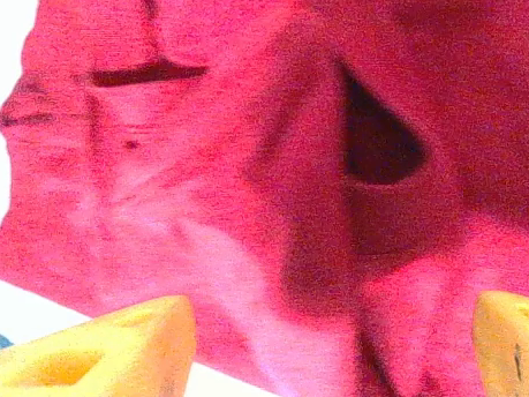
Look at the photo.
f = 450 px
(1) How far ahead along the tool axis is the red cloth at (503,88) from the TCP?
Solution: 70 millimeters.
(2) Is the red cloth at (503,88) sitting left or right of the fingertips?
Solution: Right.
